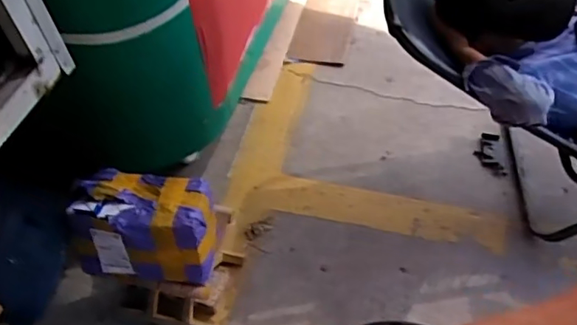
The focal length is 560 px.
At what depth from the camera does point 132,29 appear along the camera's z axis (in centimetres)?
125.1

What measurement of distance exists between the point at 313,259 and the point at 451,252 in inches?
14.70

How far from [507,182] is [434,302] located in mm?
454

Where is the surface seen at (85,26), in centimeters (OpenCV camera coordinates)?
(-43.3, -28.9, 119.5)

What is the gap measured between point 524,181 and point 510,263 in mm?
285

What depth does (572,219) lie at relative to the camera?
153.3 centimetres

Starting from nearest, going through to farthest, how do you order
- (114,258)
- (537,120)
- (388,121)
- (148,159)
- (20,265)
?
(537,120), (114,258), (20,265), (148,159), (388,121)

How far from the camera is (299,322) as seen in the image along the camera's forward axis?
4.611 ft

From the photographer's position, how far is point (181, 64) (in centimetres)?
137.2

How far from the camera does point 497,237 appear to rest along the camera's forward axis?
1530 mm

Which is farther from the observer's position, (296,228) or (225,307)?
(296,228)

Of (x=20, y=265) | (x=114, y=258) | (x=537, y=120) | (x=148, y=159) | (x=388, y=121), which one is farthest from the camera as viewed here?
(x=388, y=121)

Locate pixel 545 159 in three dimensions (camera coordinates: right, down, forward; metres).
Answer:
(0.751, -0.008, 1.638)

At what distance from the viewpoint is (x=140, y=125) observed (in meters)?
1.437

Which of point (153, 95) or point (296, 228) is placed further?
point (296, 228)

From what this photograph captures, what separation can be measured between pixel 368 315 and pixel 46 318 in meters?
0.797

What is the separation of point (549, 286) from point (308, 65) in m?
1.038

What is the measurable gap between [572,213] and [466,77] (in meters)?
0.674

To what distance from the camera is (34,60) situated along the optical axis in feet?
3.440

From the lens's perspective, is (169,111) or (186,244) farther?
(169,111)

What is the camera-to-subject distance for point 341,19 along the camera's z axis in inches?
84.69

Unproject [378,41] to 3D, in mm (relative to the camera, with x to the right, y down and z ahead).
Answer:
(332, -444, 2062)

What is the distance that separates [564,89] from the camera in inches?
50.19
